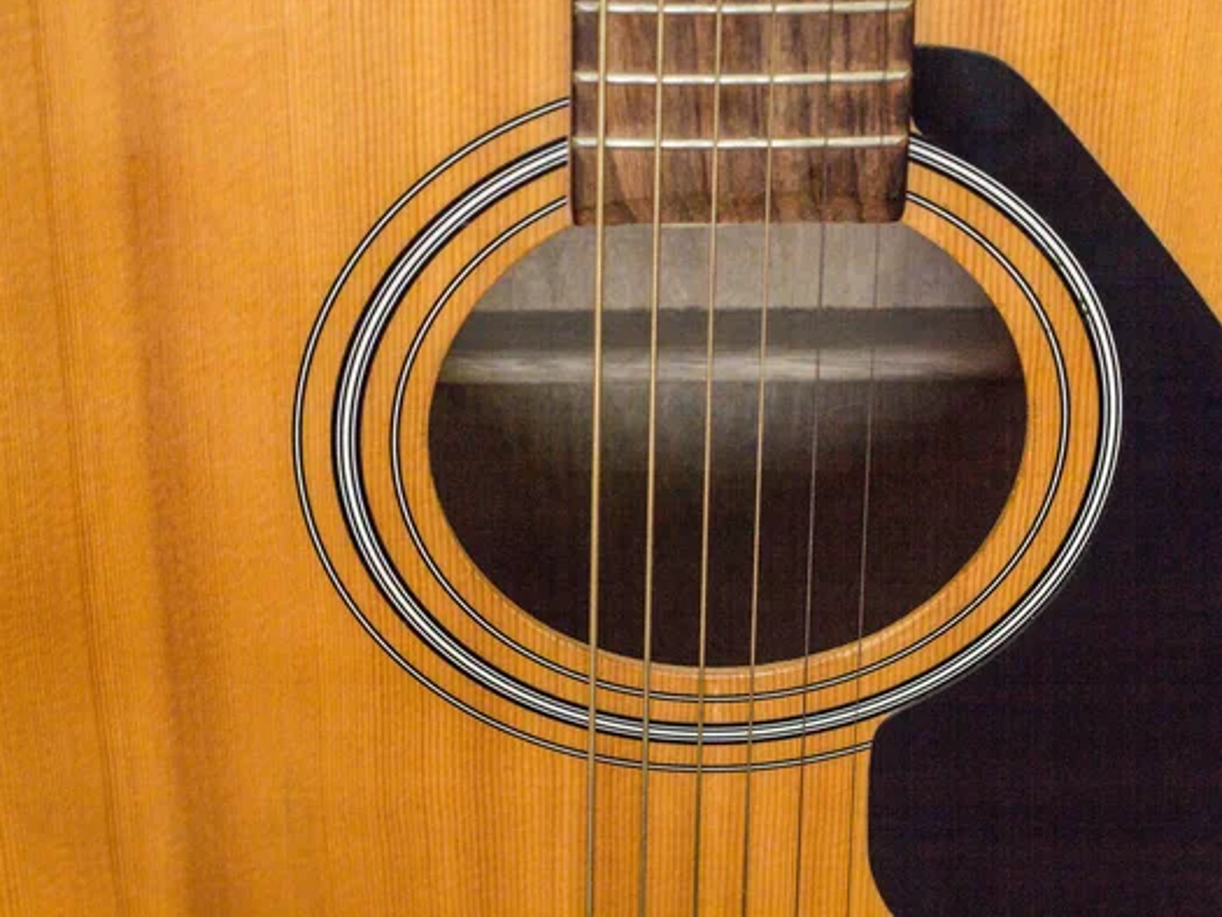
I'd like the real length of the fret wire at (748, 8), please. A rough figure will do. Reply in plain English.
The estimate for the length of the fret wire at (748, 8) is 0.05 m.
0.25 m of clearance, enough for the guitar soundhole at (806, 436)? Reply YES or NO.
YES
How far does the camera sit from the guitar soundhole at (806, 436)? A rough figure will do. Reply in plain English.
In this image, the depth of the guitar soundhole at (806, 436) is roughly 0.39 m.
